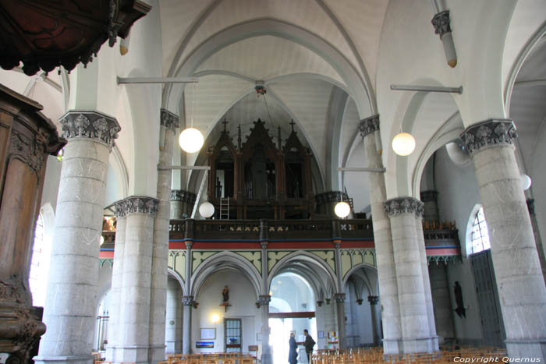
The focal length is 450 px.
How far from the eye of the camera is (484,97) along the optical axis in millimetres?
8922

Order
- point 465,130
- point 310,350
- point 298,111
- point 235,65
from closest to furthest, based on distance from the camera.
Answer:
point 465,130 < point 310,350 < point 235,65 < point 298,111

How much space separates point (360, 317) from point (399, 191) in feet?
43.9

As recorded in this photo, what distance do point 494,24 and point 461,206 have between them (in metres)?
13.0

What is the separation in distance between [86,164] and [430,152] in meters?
11.8

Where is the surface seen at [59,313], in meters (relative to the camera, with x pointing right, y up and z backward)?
(-3.06, -1.89, -6.42)

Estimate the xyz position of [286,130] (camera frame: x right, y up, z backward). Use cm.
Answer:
(75, 283, -2455)

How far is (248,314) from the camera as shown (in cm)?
2177

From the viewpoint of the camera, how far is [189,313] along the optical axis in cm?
1788

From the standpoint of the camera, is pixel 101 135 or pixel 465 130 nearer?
pixel 101 135

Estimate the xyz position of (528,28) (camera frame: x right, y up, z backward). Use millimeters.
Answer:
(5544, 3335, -9703)

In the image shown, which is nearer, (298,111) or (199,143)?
(199,143)

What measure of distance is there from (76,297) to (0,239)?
3.69m

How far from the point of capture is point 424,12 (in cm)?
1141

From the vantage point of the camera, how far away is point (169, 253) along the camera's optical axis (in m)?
18.0

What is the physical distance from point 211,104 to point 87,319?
1568cm

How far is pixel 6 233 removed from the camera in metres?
3.30

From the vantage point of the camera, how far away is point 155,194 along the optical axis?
464 inches

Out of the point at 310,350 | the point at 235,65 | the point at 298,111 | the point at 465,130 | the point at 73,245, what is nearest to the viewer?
the point at 73,245

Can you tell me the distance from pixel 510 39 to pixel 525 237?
4.45 meters

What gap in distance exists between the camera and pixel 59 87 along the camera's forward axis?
14734mm

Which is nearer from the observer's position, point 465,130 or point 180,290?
point 465,130

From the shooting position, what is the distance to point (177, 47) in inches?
520
